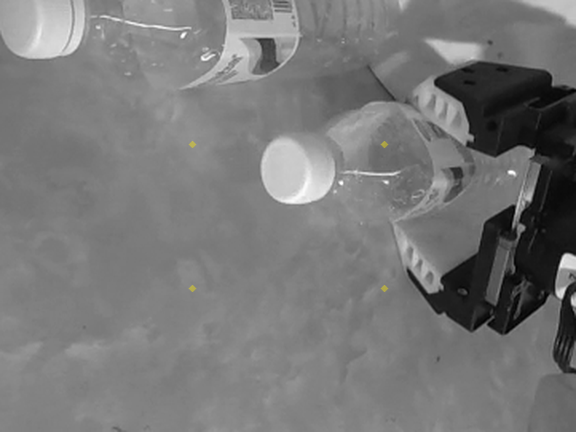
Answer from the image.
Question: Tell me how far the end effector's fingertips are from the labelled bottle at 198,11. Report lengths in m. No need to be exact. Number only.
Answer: 0.18

